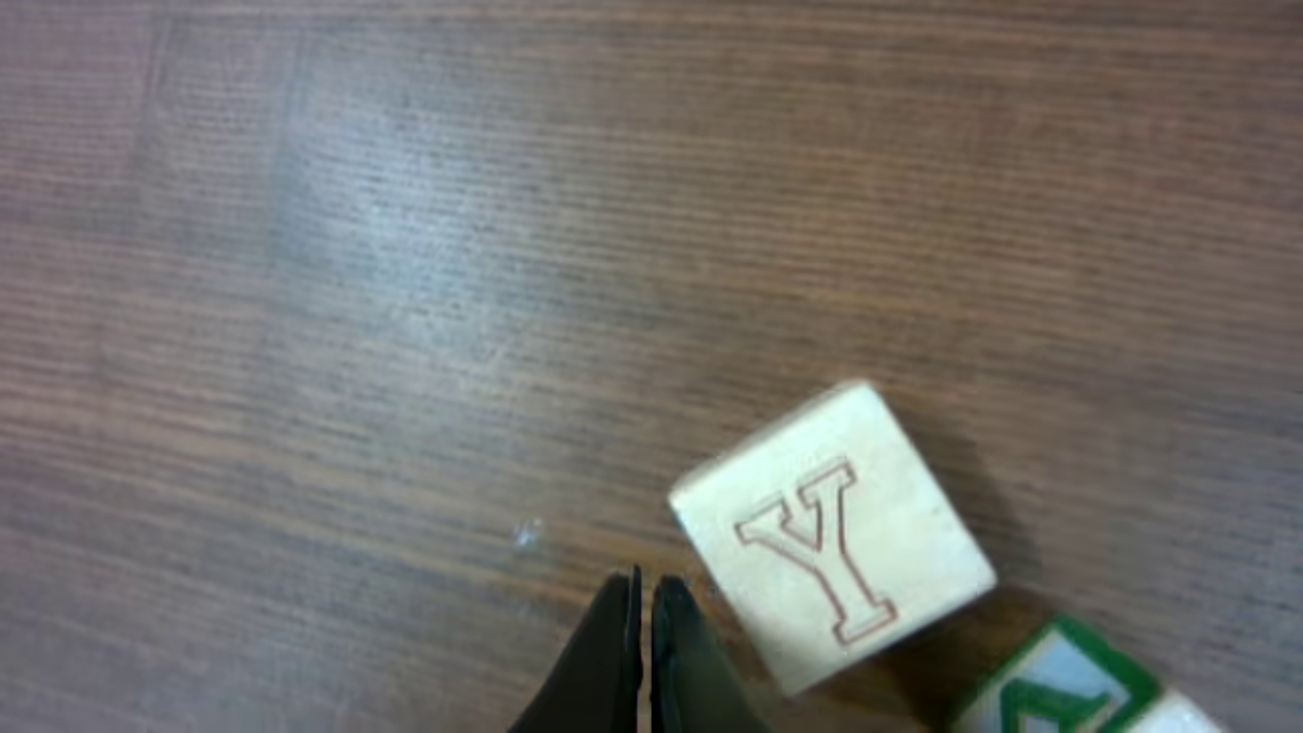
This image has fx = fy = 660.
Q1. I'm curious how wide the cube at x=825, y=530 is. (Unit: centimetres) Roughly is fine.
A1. 3 centimetres

